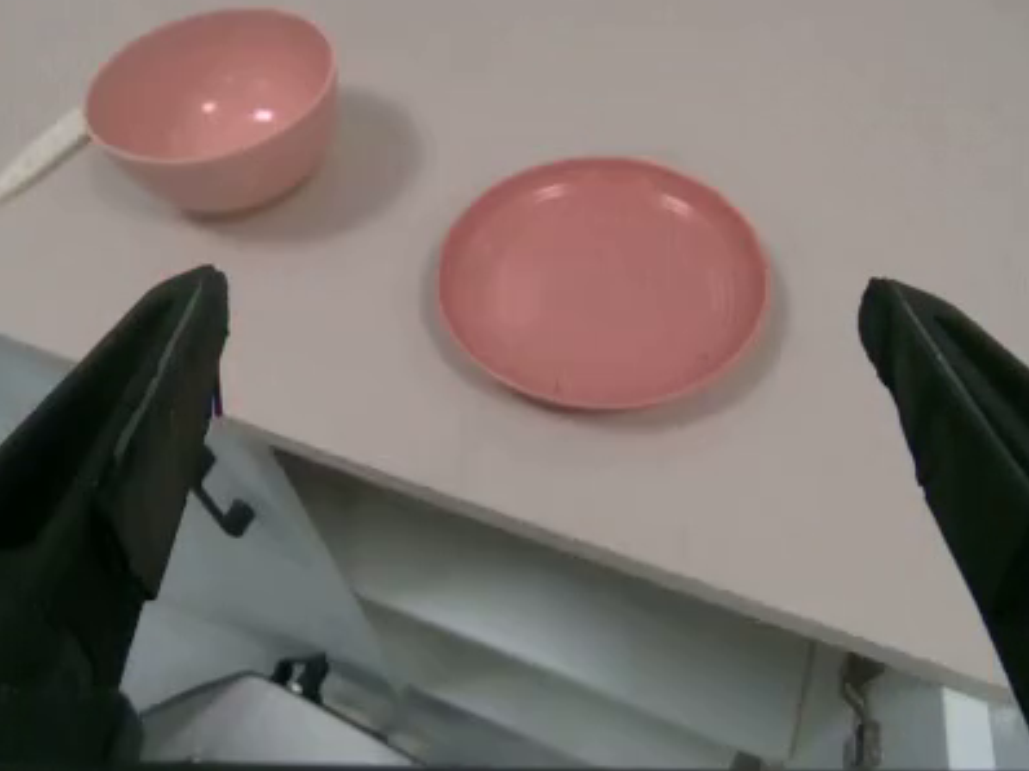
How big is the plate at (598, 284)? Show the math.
Physical size ≈ 17.1 cm
Opposite edges: (435, 284), (769, 284)
Size in pixels = 769 - 435 = 334 px
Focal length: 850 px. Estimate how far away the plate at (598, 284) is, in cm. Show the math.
Distance from the camera = focal length × physical size / size in pixels = 850 × 17.1 / 334 = 43.5 cm
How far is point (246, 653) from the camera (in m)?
1.12
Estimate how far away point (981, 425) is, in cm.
9.4
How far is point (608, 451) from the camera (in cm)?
38.8
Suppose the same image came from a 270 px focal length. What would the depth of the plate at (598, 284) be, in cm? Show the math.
Distance from the camera = focal length × physical size / size in pixels = 270 × 17.1 / 334 = 13.8 cm
